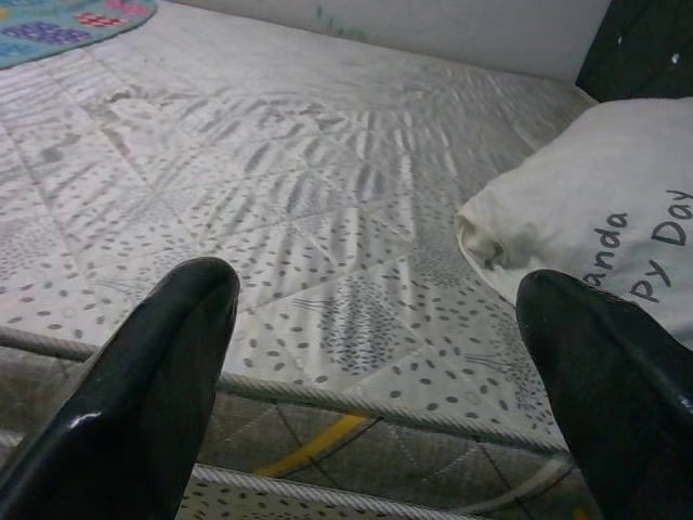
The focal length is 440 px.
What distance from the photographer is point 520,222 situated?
16.05 inches

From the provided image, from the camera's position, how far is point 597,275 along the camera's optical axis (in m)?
0.369

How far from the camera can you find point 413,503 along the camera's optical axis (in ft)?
0.991

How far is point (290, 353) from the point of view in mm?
318

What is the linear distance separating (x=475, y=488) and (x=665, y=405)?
273 millimetres

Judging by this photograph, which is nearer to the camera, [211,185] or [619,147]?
[619,147]

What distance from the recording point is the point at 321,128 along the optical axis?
0.695 metres

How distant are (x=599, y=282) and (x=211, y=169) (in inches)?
16.51

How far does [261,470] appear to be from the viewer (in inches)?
11.66

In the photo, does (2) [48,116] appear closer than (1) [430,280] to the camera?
No

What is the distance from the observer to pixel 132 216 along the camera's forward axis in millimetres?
418

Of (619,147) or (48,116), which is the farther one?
(48,116)

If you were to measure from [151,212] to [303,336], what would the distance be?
0.212 m

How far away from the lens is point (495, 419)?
30.3 cm

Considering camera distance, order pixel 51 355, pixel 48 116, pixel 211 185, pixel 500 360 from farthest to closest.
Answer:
pixel 48 116
pixel 211 185
pixel 500 360
pixel 51 355

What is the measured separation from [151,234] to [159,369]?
0.374 m

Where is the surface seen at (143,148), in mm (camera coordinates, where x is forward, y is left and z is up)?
(535, 254, 131)

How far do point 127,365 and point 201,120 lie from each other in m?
0.640

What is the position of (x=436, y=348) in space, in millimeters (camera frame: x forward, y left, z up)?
(346, -66, -71)

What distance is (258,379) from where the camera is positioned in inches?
11.67

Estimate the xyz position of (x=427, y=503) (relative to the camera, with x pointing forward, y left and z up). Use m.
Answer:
(0.301, -0.051, -0.168)

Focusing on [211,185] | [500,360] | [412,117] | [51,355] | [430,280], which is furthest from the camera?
[412,117]

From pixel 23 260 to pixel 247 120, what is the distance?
1.290ft
